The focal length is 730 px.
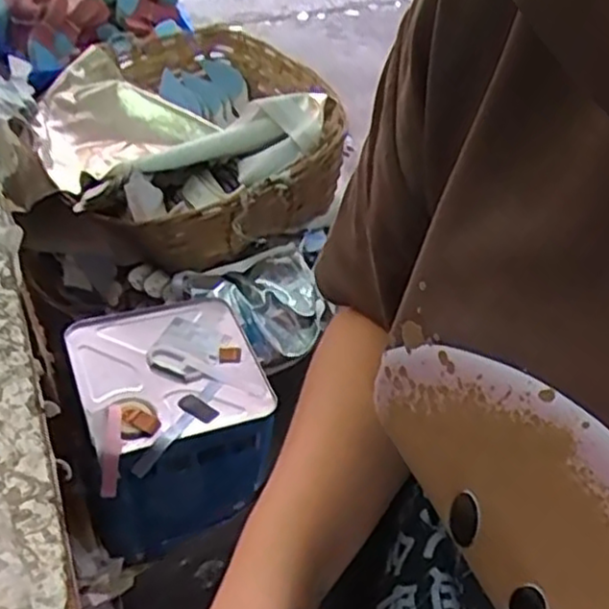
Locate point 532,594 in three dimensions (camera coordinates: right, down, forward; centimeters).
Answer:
(7.6, 9.7, 24.4)

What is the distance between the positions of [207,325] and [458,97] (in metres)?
0.877

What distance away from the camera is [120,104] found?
1.438 meters

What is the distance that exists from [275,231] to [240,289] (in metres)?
0.132

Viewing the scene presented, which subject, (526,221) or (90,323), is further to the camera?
(90,323)

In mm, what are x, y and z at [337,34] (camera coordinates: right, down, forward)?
(104, -849, 2299)

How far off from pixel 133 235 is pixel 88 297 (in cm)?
24.2

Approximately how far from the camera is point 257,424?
103.1 centimetres

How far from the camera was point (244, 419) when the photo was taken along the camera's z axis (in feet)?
3.314

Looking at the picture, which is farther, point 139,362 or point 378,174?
point 139,362

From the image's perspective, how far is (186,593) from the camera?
18.53 inches

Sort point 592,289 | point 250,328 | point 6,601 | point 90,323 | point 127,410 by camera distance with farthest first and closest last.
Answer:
point 250,328
point 90,323
point 127,410
point 6,601
point 592,289

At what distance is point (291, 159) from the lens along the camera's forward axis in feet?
3.985

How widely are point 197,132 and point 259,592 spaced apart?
1.195 m

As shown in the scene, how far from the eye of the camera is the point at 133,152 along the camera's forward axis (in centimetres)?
127.7

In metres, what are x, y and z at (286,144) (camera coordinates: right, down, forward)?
(-0.030, -0.272, 1.244)

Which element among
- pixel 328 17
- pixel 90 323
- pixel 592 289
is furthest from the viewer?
pixel 328 17

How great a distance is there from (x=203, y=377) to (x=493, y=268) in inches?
32.73

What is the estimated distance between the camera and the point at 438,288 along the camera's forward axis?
0.274m

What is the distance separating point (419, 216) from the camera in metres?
0.324

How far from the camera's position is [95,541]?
3.366 ft

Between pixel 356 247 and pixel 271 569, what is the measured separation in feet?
0.615

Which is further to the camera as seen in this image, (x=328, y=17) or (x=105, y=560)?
(x=328, y=17)
